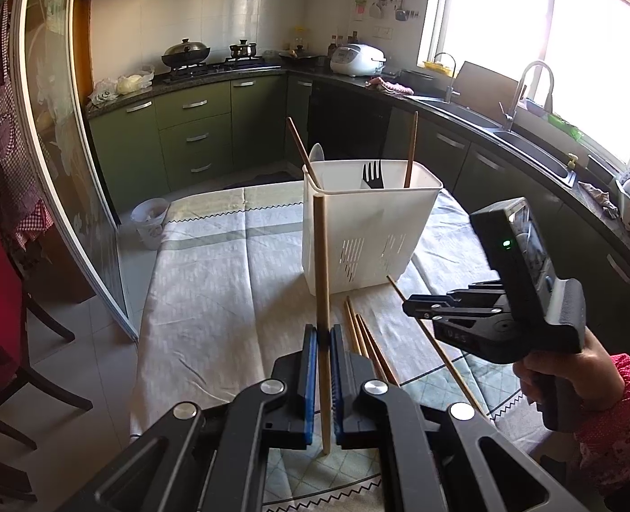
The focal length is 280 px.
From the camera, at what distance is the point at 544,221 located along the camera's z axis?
2.316ft

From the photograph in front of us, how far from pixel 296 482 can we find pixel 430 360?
20.8cm

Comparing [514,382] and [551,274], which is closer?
[551,274]

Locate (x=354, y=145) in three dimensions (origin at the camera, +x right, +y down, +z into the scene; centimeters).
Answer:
(20.7, -58.7, 138.1)

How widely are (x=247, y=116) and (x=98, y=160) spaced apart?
3.266ft

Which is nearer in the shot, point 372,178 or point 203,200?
point 372,178

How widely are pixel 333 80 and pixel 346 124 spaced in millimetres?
269

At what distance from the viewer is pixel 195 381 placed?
0.26 meters

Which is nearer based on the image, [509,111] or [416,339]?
[416,339]

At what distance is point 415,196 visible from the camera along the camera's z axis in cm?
26.9

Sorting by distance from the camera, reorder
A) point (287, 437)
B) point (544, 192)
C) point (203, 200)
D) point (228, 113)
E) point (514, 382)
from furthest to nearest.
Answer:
point (228, 113) → point (544, 192) → point (203, 200) → point (514, 382) → point (287, 437)

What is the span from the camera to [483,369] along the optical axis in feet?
0.94

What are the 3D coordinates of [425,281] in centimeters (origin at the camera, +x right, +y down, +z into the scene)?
(16.4, 3.7, 38.8)

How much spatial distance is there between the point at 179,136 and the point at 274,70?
2.399 feet

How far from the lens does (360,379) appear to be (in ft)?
0.28

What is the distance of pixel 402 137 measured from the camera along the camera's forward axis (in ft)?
3.65

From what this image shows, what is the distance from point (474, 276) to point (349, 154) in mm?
1198

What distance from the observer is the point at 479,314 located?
0.19 m

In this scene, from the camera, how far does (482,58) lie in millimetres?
1087

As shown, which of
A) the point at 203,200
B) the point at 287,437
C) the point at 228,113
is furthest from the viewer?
the point at 228,113

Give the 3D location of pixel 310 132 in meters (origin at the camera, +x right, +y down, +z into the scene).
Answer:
(-0.029, -0.785, 1.636)

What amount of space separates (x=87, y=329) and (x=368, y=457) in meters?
1.41

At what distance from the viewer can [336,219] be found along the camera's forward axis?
0.27 m
